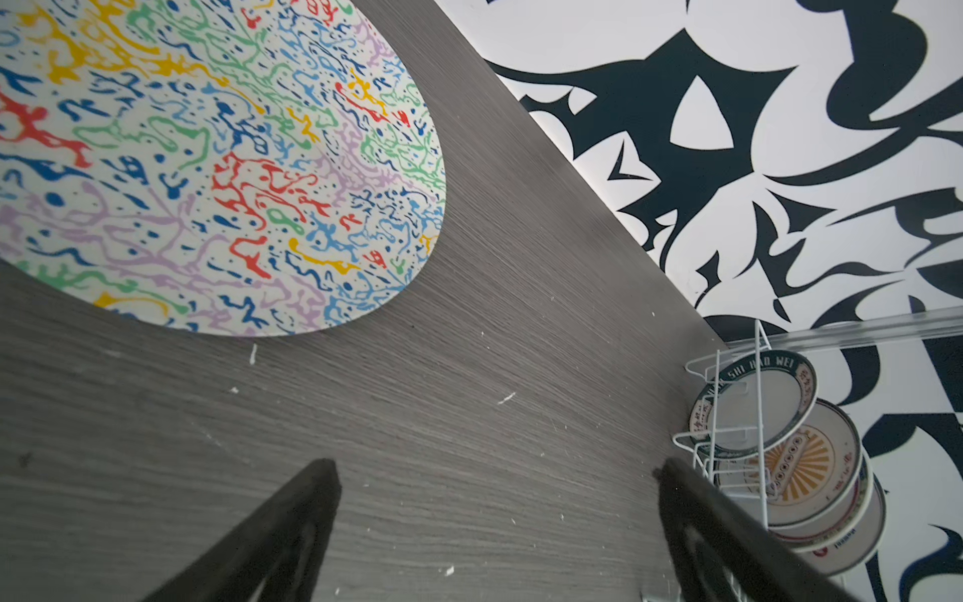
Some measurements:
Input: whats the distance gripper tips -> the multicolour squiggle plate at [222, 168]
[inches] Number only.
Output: 8.2
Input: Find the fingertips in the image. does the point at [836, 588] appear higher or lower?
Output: lower
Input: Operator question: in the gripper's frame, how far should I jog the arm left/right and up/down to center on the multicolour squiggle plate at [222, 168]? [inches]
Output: 5.8 left, then 2.4 up
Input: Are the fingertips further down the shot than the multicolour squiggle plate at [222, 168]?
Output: yes
